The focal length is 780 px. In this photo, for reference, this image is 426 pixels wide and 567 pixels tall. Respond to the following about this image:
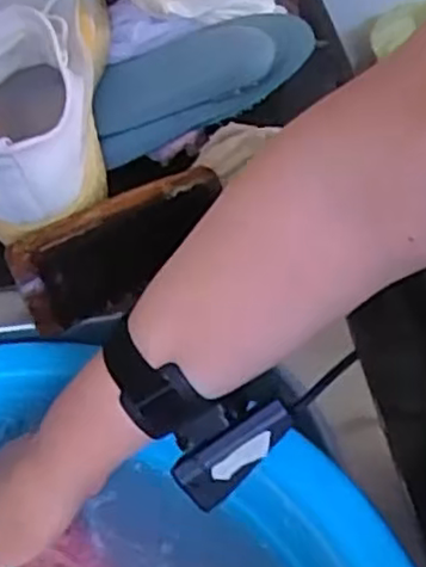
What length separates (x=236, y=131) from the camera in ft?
1.770

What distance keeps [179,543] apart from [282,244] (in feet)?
0.831

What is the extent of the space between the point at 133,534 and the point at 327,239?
265mm

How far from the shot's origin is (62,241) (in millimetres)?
482

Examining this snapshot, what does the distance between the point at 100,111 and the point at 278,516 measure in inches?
11.84

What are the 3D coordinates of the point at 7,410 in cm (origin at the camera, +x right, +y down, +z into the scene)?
(-13.4, 8.2, 50.7)

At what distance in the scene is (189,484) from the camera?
0.410 meters

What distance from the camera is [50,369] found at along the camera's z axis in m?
0.499

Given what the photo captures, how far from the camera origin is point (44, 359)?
1.646 feet

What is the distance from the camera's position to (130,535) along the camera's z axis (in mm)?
500

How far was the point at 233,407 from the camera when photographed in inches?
16.24

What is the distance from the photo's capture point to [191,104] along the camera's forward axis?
551 mm

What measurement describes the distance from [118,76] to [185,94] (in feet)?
0.187

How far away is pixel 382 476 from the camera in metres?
0.555

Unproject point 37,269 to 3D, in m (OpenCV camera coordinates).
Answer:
(-0.108, -0.009, 0.474)

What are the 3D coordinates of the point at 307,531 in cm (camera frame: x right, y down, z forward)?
(5.4, 14.4, 47.7)

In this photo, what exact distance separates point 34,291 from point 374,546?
24.4cm
